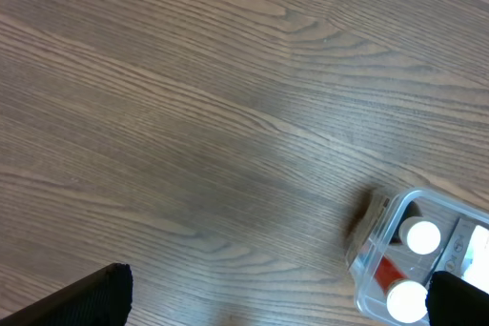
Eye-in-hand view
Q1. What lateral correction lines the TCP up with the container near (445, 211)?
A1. Roughly 207 mm to the right for the container near (445, 211).

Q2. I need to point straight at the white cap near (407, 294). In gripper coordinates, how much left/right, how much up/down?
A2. The in-plane displacement from the gripper axis to the white cap near (407, 294) amounts to 102 mm to the right and 121 mm down.

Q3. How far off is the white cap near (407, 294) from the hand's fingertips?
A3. That's about 191 mm.

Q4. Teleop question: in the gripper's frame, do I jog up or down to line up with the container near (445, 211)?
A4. To aim directly at the container near (445, 211), the end effector must shift, in its own frame, down.

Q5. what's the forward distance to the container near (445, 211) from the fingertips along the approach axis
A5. 253 mm from the fingertips.

